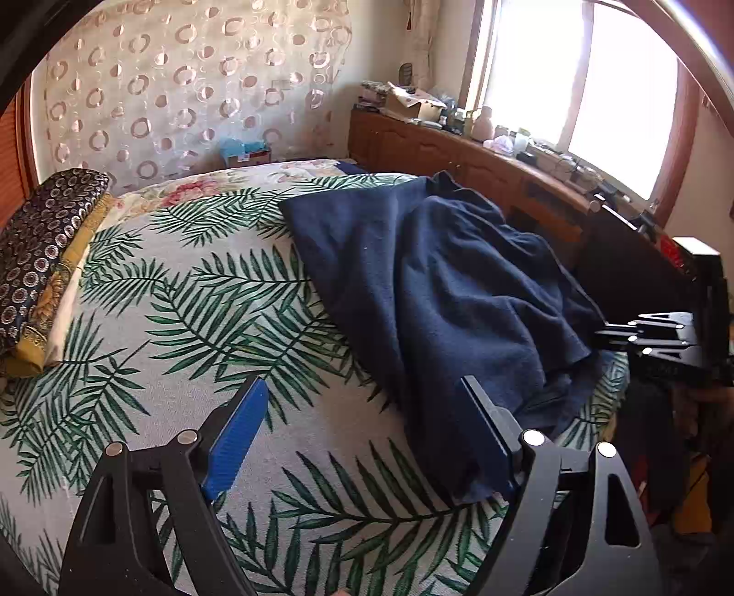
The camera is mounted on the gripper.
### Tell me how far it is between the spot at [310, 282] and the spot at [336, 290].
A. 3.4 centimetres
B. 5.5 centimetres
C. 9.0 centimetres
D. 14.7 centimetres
A.

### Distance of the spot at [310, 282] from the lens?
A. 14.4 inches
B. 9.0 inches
B.

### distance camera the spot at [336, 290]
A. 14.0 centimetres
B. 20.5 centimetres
B.

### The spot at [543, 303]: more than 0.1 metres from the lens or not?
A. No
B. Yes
B.

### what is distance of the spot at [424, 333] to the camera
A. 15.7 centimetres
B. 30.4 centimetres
A.

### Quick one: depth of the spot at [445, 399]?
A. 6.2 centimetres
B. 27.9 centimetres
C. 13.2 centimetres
C.

